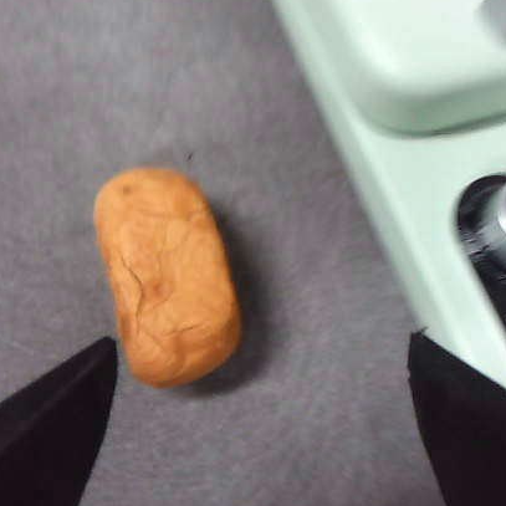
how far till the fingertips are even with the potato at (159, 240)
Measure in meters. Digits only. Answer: 0.094
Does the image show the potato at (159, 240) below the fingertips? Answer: no
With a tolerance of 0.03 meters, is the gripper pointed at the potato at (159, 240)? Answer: no
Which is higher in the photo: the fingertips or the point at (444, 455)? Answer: the fingertips
